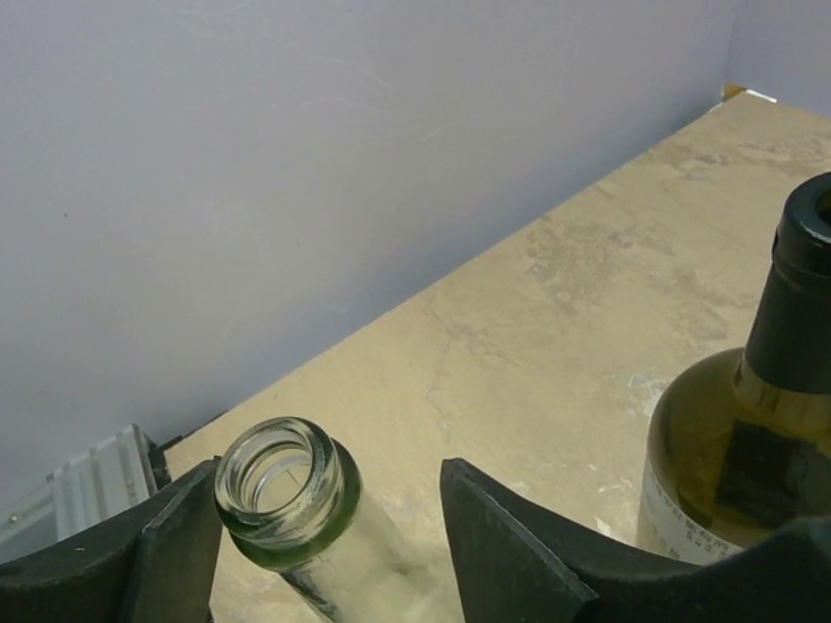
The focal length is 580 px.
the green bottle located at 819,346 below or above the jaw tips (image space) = above
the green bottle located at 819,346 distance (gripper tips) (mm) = 128
